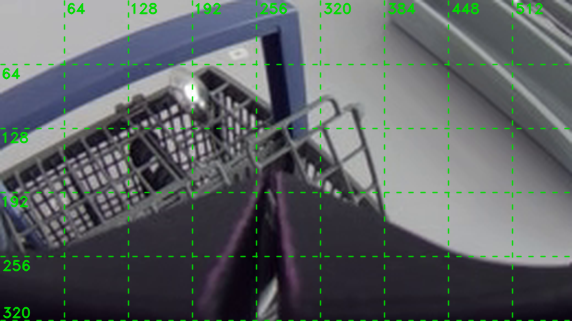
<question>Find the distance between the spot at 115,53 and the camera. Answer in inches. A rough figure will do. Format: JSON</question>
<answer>{"answer_in": 6}</answer>
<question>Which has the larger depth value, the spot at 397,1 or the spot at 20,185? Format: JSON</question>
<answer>{"answer": "spot at 397,1"}</answer>
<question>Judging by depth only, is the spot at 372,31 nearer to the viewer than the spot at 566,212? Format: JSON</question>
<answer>{"answer": false}</answer>
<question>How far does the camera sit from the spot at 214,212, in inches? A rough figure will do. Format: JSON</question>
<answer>{"answer_in": 3}</answer>
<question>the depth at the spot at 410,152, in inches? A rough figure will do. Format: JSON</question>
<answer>{"answer_in": 16}</answer>
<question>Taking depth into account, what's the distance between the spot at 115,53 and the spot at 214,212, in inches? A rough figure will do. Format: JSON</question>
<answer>{"answer_in": 4}</answer>
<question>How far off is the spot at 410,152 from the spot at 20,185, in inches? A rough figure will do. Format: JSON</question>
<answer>{"answer_in": 12}</answer>
